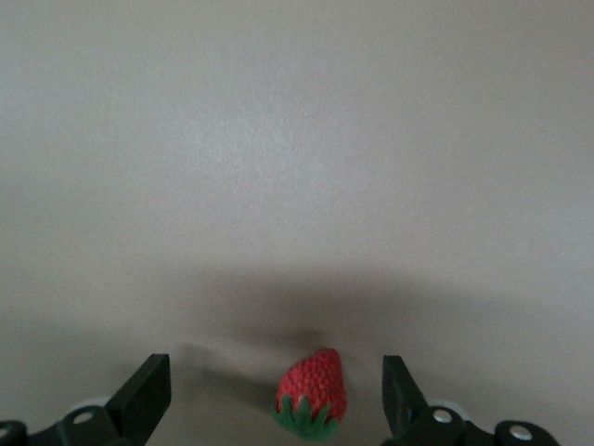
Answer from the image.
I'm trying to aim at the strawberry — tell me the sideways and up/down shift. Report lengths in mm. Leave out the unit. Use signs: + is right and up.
15, -8
